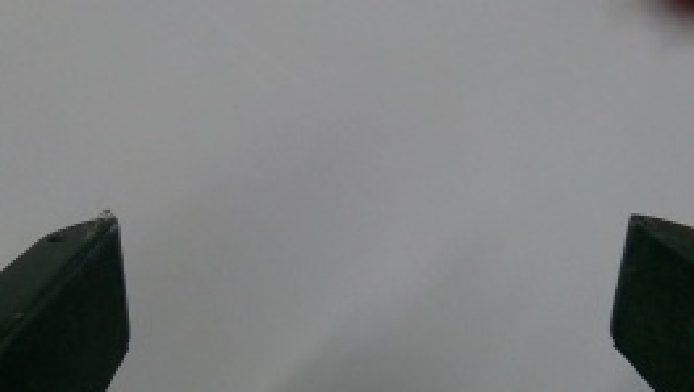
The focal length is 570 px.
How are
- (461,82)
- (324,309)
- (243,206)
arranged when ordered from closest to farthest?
(324,309), (243,206), (461,82)

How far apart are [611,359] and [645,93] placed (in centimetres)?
9.2

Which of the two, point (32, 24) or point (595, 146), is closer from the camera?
point (595, 146)

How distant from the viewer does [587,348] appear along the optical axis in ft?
0.466

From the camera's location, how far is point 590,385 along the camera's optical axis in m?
0.137

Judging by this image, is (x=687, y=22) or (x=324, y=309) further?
(x=687, y=22)

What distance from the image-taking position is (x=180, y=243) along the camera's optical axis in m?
0.170

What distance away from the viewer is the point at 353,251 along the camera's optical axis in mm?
164

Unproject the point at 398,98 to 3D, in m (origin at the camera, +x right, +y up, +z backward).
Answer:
(0.017, 0.033, -0.197)

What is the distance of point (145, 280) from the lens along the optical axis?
16.4 cm

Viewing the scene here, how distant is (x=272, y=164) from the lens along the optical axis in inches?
7.30

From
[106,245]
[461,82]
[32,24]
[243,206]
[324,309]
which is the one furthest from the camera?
[32,24]

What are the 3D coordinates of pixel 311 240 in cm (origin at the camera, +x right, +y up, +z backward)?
(-1.1, -1.3, -16.7)

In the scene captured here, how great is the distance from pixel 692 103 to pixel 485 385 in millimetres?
113

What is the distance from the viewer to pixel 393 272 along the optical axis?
15.9cm

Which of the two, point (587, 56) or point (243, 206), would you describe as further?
point (587, 56)

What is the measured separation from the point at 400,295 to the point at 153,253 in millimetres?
75

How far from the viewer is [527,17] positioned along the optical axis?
21.4 cm

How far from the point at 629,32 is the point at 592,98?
0.035m

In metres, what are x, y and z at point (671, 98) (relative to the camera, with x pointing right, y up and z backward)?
(0.101, 0.030, -0.186)

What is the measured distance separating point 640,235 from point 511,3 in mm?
149

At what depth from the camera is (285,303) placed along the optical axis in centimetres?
15.6
